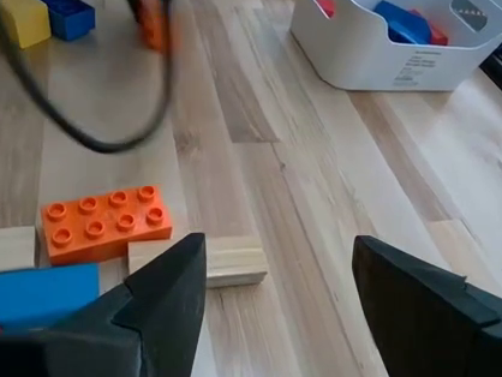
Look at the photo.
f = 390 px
In this gripper camera view, is the orange flat block seen at column 106, row 220 too wide to fit between fingers that open to 80mm? -> No.
Pretend the robot grabs the tan bar seen at column 235, row 258 and brings it to the orange flat block seen at column 106, row 220. Does the gripper carry it left or right in the frame? -> Left.
